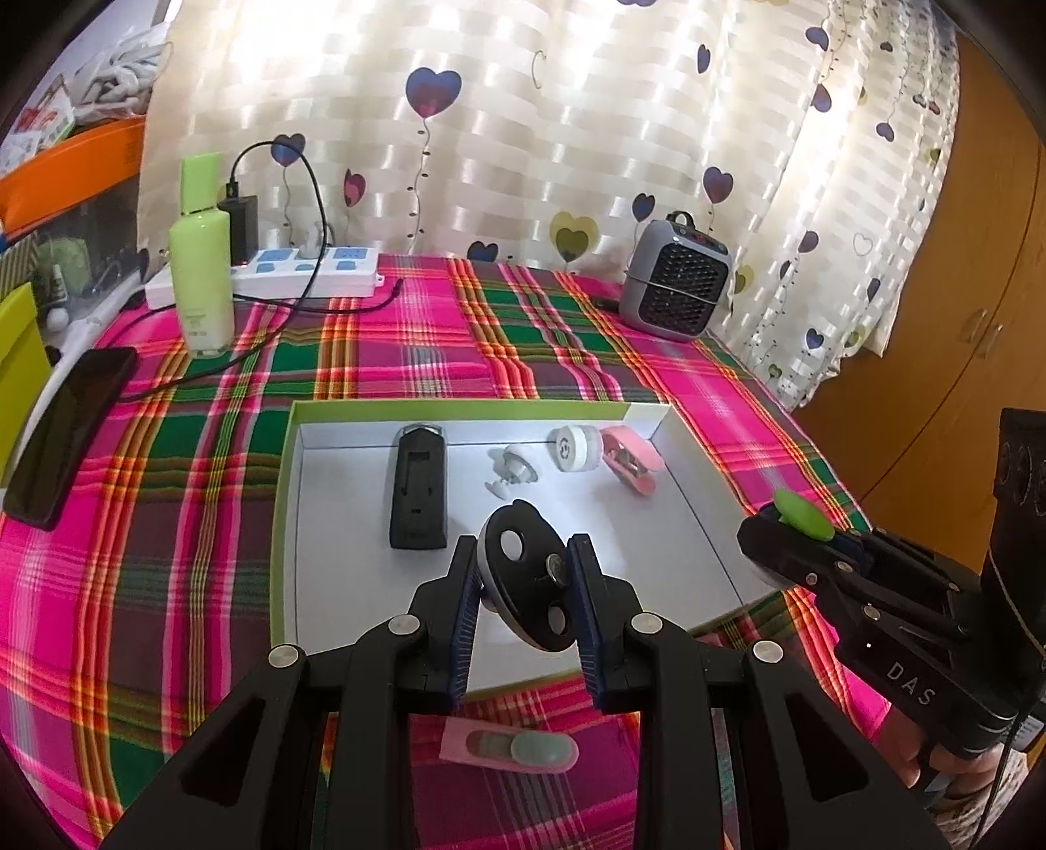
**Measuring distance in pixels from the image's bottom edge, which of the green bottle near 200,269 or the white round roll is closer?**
the white round roll

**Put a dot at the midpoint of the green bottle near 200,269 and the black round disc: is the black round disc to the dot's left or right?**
right

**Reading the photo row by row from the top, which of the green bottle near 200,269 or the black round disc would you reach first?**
the green bottle

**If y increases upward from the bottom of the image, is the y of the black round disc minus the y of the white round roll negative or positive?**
negative

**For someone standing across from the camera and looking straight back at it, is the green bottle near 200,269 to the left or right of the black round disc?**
right

